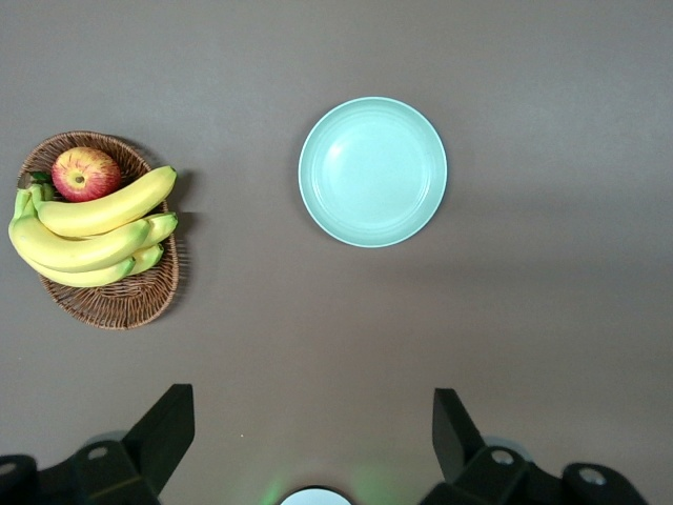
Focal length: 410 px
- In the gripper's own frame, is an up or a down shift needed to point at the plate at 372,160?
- The gripper should go up.
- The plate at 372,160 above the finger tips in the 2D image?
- Yes.
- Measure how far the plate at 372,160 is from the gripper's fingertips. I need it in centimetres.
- Close to 44.2 centimetres.
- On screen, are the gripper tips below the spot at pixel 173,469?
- No.
